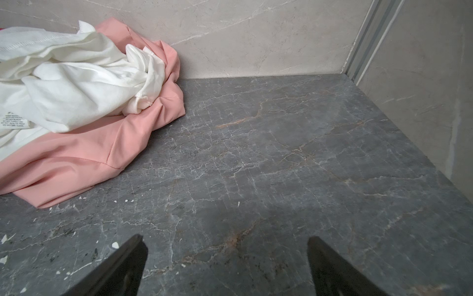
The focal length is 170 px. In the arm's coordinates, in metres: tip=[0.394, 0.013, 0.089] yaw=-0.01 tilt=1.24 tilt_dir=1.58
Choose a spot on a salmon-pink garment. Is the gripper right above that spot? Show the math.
Salmon-pink garment: at (61, 163)
Spot straight below the gripper: (227, 272)
Error right in the picture ≈ -0.193 m
Error up in the picture ≈ 0.094 m
Picture right, in the arm's axes = (cos(yaw), sin(yaw)) = (cos(-0.01), sin(-0.01)) = (1.000, -0.010)
Picture up, in the arm's axes = (-sin(yaw), cos(yaw)) = (0.010, 1.000)
Move = error right × picture right + error up × picture up = -0.193 × (1.000, -0.010) + 0.094 × (0.010, 1.000) = (-0.192, 0.096) m
Target = tip + move = (0.394, 0.013) + (-0.192, 0.096) = (0.202, 0.109) m
Distance to move = √((-0.192)² + 0.096²) = 0.215 m
Lined up (within 0.02 m)? 0.215 ≥ 0.02, so no
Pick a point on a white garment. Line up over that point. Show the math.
White garment: at (69, 80)
Spot straight below the gripper: (227, 272)
Error right in the picture ≈ -0.188 m
Error up in the picture ≈ 0.166 m
Picture right, in the arm's axes = (cos(yaw), sin(yaw)) = (cos(-0.01), sin(-0.01)) = (1.000, -0.010)
Picture up, in the arm's axes = (-sin(yaw), cos(yaw)) = (0.010, 1.000)
Move = error right × picture right + error up × picture up = -0.188 × (1.000, -0.010) + 0.166 × (0.010, 1.000) = (-0.186, 0.168) m
Target = tip + move = (0.394, 0.013) + (-0.186, 0.168) = (0.208, 0.181) m
Distance to move = √((-0.186)² + 0.168²) = 0.251 m
Lined up already (within 0.02 m)? 0.251 ≥ 0.02, so no
